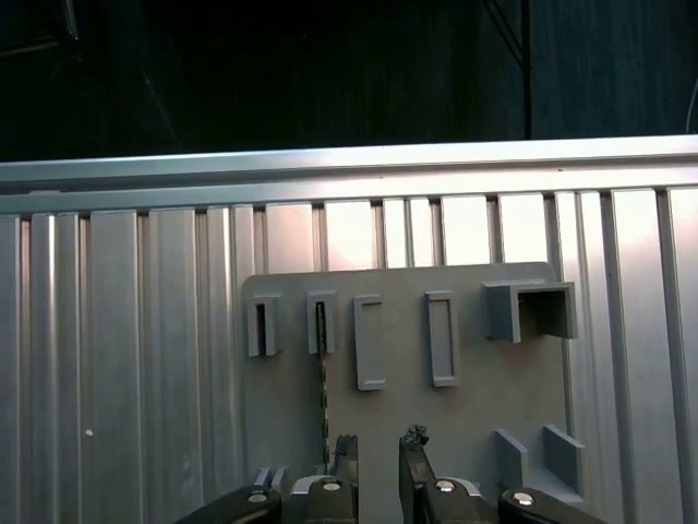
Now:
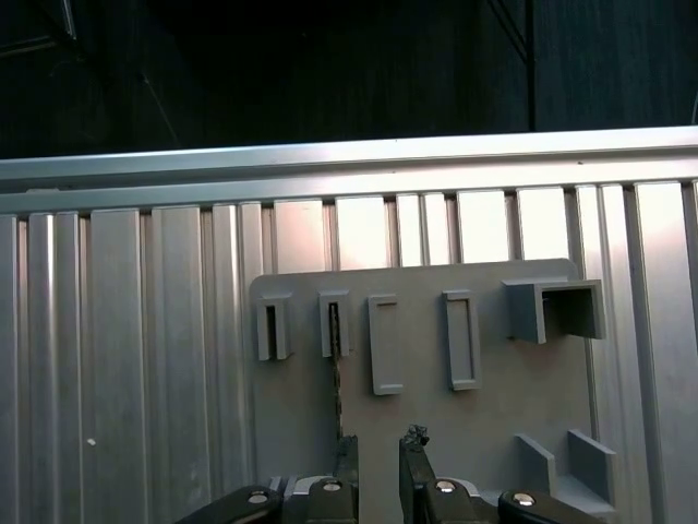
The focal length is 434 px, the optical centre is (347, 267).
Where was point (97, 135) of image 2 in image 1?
[98, 135]
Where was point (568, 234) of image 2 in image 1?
[547, 238]
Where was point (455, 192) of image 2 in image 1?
[439, 197]
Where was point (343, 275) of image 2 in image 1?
[330, 276]
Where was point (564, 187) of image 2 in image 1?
[544, 193]
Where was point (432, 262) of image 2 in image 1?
[416, 264]
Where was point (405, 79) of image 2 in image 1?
[402, 81]
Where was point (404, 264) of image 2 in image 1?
[389, 266]
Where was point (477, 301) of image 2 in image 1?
[457, 302]
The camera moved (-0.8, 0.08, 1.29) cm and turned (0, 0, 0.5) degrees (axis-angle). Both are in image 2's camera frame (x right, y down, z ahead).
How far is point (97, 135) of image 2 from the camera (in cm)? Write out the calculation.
In image 1: (98, 135)
Lens distortion: small
Without the rotation = (98, 135) rotated by (0, 0, -0.5) degrees = (97, 137)
Disparity in y = 137 - 135 = 2 px, too small to triangulate
Depth ≈ 108.4 cm
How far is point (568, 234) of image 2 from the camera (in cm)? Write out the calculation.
In image 1: (547, 238)
Lens distortion: small
Without the rotation = (547, 238) rotated by (0, 0, -0.5) degrees = (547, 236)
Disparity in x = 547 - 568 = -21 px
Pixels from centre = 547 - 347 = 200 px
Depth = (focal length · move right - pixels from centre · move ahead) / disparity = (434 · (-0.8) - 200 · 1.29) / (-21) = (-347.2 - 258) / (-21) = -605.2 / (-21) = 28.8 cm
